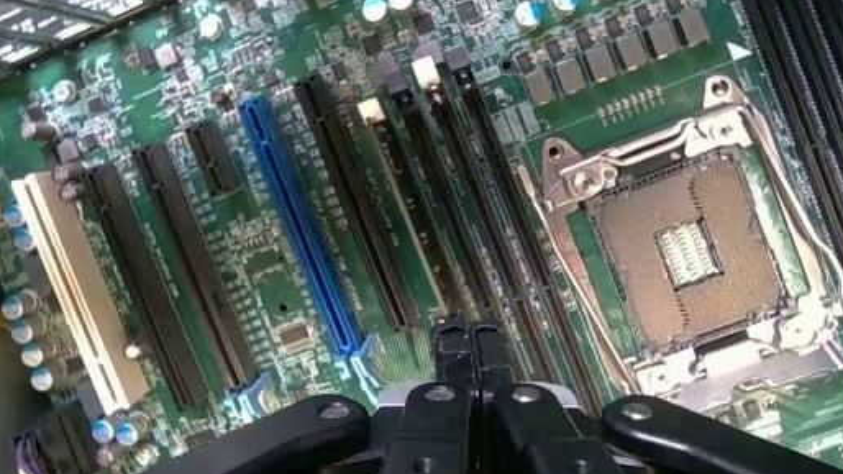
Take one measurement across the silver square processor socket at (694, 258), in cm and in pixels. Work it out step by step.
True size ≈ 8.5 cm
Endpoints: (647, 131), (740, 380)
Size in the image = √((740 - 647)² + (380 - 131)²) = 266 px
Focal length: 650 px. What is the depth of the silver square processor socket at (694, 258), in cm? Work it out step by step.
Depth = focal length × true size / size in the image = 650 × 8.5 / 266 = 20.8 cm
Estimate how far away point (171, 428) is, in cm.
23.3
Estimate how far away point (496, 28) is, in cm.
21.4
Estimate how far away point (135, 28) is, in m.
0.225
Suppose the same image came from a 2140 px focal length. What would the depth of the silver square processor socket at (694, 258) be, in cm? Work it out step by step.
Depth = focal length × true size / size in the image = 2140 × 8.5 / 266 = 68.4 cm
